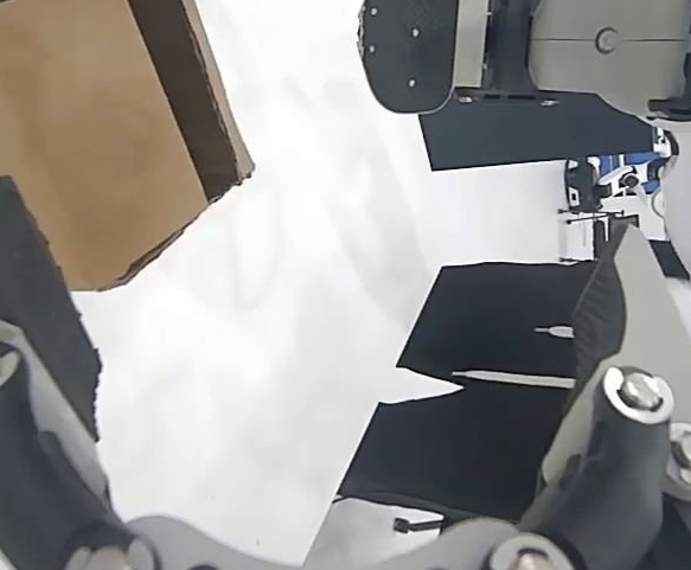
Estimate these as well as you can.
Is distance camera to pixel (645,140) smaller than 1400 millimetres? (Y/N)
Y
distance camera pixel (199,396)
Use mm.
298 millimetres
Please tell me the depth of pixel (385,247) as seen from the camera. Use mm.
505 millimetres
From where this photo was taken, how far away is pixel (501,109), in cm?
108.7 centimetres
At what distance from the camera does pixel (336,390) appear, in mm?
425 millimetres
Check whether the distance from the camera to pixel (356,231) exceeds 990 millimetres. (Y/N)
N
